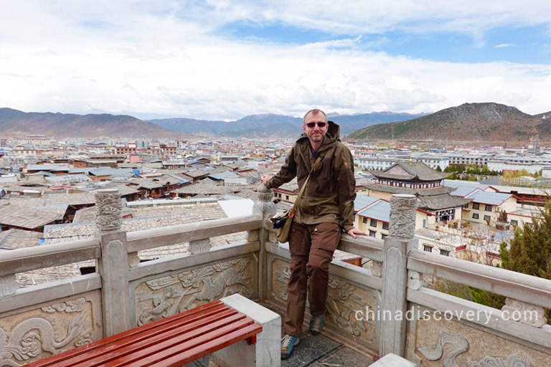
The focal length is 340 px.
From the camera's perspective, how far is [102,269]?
2.97 m

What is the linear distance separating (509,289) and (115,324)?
3.18m

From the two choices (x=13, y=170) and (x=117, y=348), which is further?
(x=13, y=170)

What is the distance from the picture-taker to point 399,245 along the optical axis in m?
2.91

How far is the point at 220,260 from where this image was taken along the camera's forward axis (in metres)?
3.87

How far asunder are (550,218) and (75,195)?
3155cm

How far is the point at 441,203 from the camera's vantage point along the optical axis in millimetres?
33969

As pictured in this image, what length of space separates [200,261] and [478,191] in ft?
130

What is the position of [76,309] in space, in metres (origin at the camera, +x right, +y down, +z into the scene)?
(-1.66, 1.05, 2.85)

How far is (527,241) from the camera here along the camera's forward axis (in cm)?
802

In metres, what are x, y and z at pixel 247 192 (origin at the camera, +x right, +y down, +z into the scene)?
(-2.79, 0.91, 34.50)

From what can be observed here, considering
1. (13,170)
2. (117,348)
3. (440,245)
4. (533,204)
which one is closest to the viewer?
(117,348)

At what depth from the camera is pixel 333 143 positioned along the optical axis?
10.7 ft

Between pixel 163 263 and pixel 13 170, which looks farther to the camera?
pixel 13 170

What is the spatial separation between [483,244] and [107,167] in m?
57.2

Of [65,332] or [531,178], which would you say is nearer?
[65,332]

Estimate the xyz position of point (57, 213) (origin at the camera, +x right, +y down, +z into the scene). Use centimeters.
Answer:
(-1448, 202, 2264)

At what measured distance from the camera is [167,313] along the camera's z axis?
3.40 metres

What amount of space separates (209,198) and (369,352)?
25.1 metres

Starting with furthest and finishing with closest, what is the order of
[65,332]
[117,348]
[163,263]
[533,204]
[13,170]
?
1. [13,170]
2. [533,204]
3. [163,263]
4. [65,332]
5. [117,348]

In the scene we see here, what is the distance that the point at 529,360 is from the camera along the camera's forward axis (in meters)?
2.30

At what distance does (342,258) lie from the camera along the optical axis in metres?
15.4

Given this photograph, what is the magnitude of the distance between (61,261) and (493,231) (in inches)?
1189
